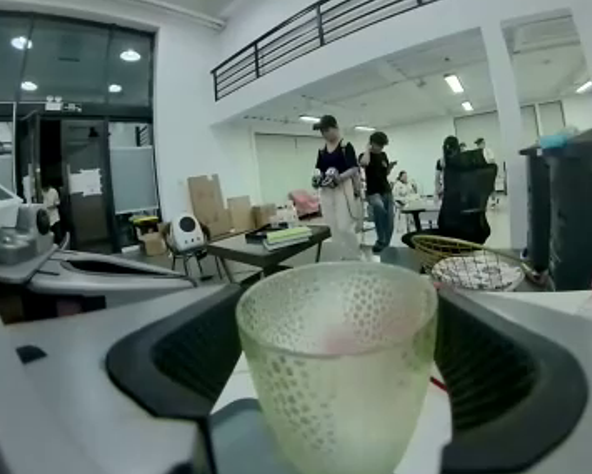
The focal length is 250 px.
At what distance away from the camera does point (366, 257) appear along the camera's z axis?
295.4 cm

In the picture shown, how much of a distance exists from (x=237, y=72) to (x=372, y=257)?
4.318 metres

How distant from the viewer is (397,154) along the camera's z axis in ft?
20.137

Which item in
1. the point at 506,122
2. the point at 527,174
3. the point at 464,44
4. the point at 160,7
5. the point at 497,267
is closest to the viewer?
the point at 497,267

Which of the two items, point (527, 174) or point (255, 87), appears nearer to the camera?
point (527, 174)

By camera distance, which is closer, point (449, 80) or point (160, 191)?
point (449, 80)

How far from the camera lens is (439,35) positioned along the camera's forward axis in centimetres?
182.6

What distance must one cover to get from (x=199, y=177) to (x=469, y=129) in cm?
643.6

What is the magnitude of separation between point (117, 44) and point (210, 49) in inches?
81.95

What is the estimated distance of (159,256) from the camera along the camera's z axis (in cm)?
399.4

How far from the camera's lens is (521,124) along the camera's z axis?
5.389 ft

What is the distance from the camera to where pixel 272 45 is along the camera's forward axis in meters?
3.680

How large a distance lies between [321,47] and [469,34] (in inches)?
79.59

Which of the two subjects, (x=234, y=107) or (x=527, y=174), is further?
(x=234, y=107)

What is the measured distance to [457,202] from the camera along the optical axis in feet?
5.826

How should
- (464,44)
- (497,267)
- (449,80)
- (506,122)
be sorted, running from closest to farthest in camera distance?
(497,267) → (506,122) → (464,44) → (449,80)

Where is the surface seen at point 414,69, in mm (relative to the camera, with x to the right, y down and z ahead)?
(1749, -2447, 2931)

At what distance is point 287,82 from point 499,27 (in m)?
3.034

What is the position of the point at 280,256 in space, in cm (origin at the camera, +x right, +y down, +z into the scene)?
(-7.9, 10.1, 136.3)

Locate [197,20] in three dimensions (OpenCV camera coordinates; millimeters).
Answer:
(-2446, -4634, 4249)

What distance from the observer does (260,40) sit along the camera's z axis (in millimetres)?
3755

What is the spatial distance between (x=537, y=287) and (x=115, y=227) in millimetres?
5801

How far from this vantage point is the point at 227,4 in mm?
4134
